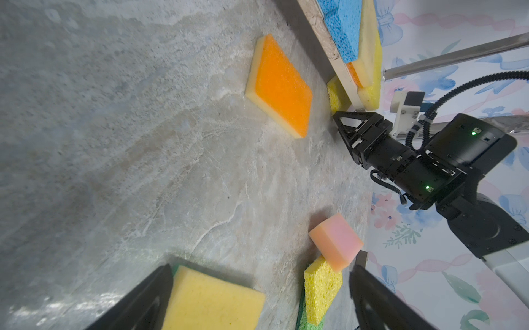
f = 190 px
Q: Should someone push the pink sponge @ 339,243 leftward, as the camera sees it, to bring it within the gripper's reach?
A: yes
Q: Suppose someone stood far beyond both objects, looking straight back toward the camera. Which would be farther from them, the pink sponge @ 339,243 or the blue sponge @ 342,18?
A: the blue sponge
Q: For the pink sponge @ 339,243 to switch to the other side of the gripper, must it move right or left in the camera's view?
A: left
